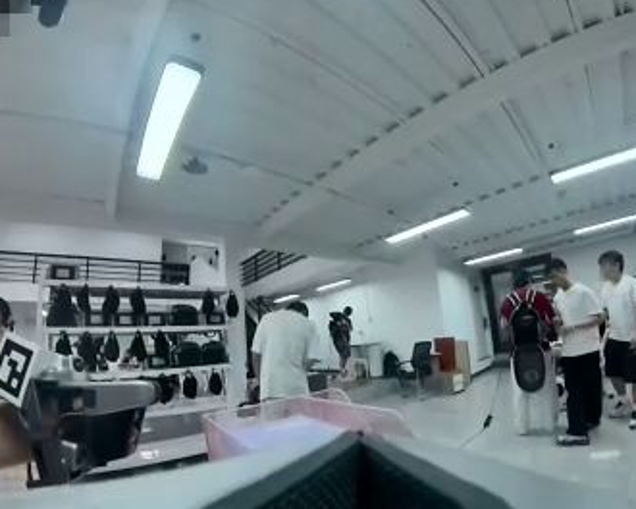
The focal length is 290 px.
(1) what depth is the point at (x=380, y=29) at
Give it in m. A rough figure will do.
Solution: About 1.5 m.
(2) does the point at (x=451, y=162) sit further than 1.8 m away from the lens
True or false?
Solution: True.
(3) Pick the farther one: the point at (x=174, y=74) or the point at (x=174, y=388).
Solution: The point at (x=174, y=388).
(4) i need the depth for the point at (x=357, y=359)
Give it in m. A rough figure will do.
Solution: About 5.7 m.
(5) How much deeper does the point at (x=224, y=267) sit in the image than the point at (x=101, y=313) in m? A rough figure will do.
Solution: About 1.3 m.
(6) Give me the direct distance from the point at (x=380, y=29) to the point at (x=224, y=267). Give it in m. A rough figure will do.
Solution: About 3.2 m.
